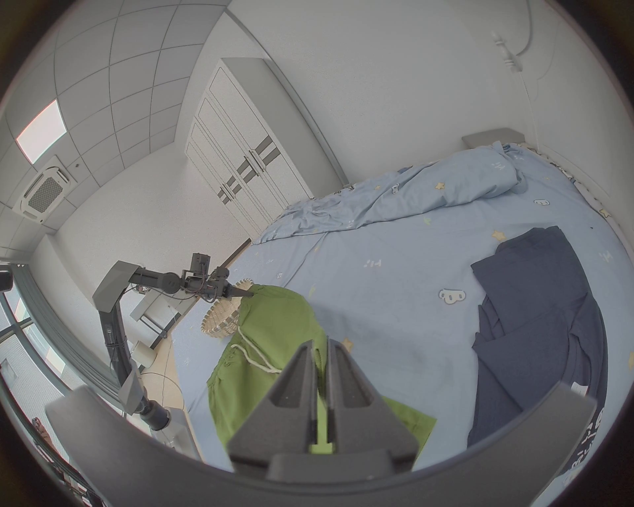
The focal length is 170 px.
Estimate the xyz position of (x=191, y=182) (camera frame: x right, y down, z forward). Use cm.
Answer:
(-258.1, -148.1, 290.5)

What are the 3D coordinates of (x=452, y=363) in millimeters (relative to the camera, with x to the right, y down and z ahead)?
(209, 168, 188)

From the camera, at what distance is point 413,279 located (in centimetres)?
35.3

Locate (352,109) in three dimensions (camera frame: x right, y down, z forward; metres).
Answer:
(0.313, -1.235, 1.177)

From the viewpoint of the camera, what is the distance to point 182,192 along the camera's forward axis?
9.174ft

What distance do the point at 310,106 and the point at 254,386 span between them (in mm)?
1952

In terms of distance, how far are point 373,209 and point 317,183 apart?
3.193 feet

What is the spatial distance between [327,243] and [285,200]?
42.94 inches

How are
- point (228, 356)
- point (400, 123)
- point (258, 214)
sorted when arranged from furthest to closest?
point (258, 214)
point (400, 123)
point (228, 356)

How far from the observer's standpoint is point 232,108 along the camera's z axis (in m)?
1.11

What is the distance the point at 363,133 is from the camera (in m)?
1.29

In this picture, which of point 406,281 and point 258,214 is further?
point 258,214

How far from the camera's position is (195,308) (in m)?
0.98

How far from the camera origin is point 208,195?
10.277 feet

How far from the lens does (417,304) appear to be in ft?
0.99

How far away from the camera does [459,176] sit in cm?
43.1

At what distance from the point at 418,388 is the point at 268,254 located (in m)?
0.95

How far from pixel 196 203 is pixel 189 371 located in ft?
11.58

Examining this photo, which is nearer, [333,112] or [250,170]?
[333,112]

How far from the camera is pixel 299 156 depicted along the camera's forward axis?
52.83 inches

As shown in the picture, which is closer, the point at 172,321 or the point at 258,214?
the point at 258,214

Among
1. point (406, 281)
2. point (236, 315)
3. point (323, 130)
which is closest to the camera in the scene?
point (406, 281)

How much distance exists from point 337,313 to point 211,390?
16.29 inches
